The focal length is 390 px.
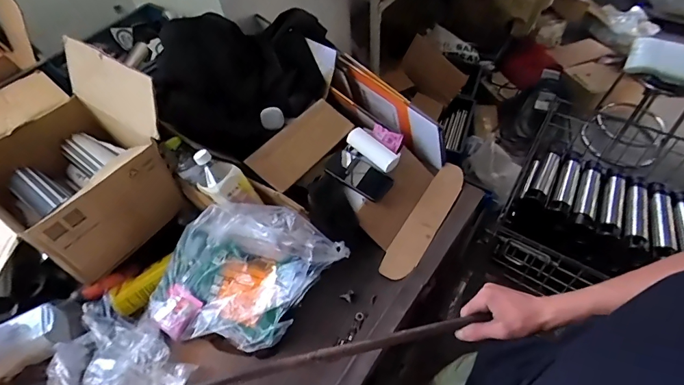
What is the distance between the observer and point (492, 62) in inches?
96.41

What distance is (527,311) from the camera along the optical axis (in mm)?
534

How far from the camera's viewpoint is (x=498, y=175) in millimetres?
1894

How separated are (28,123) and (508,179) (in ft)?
5.960

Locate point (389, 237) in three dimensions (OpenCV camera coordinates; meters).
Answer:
(0.112, 0.105, 0.921)

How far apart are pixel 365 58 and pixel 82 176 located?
1657 mm

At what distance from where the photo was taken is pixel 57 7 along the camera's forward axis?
1.395 metres

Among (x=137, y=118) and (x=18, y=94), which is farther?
(x=18, y=94)

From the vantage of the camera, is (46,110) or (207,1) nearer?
(46,110)

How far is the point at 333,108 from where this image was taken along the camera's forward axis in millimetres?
1075

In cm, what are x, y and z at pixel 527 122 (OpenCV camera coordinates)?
(105.1, -39.7, 218.6)

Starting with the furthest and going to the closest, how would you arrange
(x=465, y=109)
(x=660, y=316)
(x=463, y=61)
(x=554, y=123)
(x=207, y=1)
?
(x=463, y=61), (x=465, y=109), (x=554, y=123), (x=207, y=1), (x=660, y=316)

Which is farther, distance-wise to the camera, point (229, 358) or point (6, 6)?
point (6, 6)

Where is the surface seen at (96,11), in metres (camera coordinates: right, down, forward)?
(-0.888, -0.658, 1.460)

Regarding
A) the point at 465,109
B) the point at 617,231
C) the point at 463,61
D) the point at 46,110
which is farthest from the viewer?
the point at 463,61

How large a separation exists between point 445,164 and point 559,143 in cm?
81.2

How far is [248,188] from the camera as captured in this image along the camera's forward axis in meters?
0.857

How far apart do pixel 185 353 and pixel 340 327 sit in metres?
0.318

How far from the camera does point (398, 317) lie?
812 millimetres

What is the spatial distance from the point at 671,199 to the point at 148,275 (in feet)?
5.153

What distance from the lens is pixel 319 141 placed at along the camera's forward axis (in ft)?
3.290

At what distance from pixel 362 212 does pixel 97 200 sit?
0.532m

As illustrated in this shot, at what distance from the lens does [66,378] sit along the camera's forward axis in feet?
2.326
